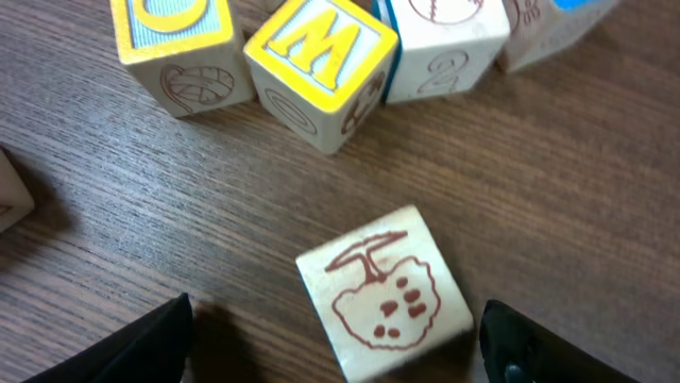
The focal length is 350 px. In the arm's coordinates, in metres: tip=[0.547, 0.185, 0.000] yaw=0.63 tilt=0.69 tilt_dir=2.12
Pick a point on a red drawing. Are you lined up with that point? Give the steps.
Red drawing: pixel (383, 293)
Going straight down, the gripper lands at: (335, 317)
Offset right in the image ≈ 0.009 m
Offset up in the image ≈ 0.007 m
Image right, in the arm's axes = (cos(yaw), sin(yaw)) = (cos(0.63), sin(0.63)) = (0.808, 0.589)
Image up, in the arm's axes = (-sin(yaw), cos(yaw)) = (-0.589, 0.808)
Move = offset right × image right + offset up × image up = 0.009 × (0.808, 0.589) + 0.007 × (-0.589, 0.808) = (0.003, 0.011) m
Goal = tip + move = (0.547, 0.185) + (0.003, 0.011) = (0.550, 0.196) m
Length of the move = √(0.003² + 0.011²) = 0.011 m
Lined up (within 0.02 m)? 0.011 < 0.02, so yes
